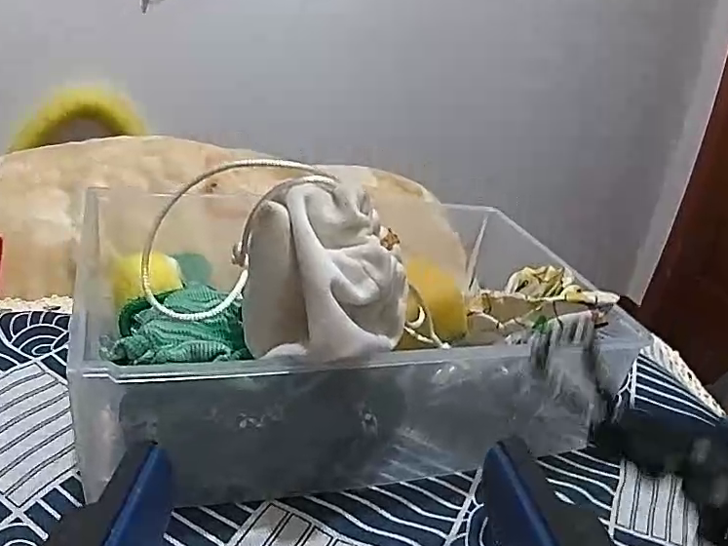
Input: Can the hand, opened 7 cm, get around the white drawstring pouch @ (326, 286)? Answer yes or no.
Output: yes
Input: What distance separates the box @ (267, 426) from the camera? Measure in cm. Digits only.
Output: 20.7
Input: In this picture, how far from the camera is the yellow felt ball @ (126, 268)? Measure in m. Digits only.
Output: 0.293
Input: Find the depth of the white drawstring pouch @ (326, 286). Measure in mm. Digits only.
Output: 186
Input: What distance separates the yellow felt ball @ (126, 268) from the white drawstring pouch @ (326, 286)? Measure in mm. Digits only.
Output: 149
